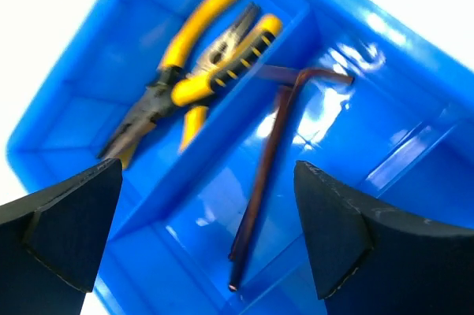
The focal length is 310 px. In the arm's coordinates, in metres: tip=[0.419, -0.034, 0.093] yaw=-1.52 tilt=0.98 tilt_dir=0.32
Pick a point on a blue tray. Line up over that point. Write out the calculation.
Blue tray: at (390, 134)
Where the gripper would land: (250, 160)
Error right in the image ≈ 0.088 m
Error up in the image ≈ 0.018 m
Image right, in the arm's axes = (cos(yaw), sin(yaw)) = (cos(-1.52), sin(-1.52)) = (0.051, -0.999)
Image up, in the arm's axes = (-sin(yaw), cos(yaw)) = (0.999, 0.051)
Move = error right × image right + error up × image up = 0.088 × (0.051, -0.999) + 0.018 × (0.999, 0.051) = (0.022, -0.087) m
New position = tip + move = (0.419, -0.034) + (0.022, -0.087) = (0.441, -0.121) m
Length of the move = √(0.022² + (-0.087)²) = 0.090 m
Lined up to begin with (within 0.02 m)? 0.090 ≥ 0.02, so no
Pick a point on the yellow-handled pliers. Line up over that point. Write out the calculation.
Yellow-handled pliers: at (173, 92)
Where the gripper would land: (250, 160)
Error right in the image ≈ -0.047 m
Error up in the image ≈ 0.047 m
Image right, in the arm's axes = (cos(yaw), sin(yaw)) = (cos(-1.52), sin(-1.52)) = (0.051, -0.999)
Image up, in the arm's axes = (-sin(yaw), cos(yaw)) = (0.999, 0.051)
Move = error right × image right + error up × image up = -0.047 × (0.051, -0.999) + 0.047 × (0.999, 0.051) = (0.045, 0.049) m
New position = tip + move = (0.419, -0.034) + (0.045, 0.049) = (0.464, 0.015) m
Length of the move = √(0.045² + 0.049²) = 0.067 m
Lined up to begin with (within 0.02 m)? 0.067 ≥ 0.02, so no
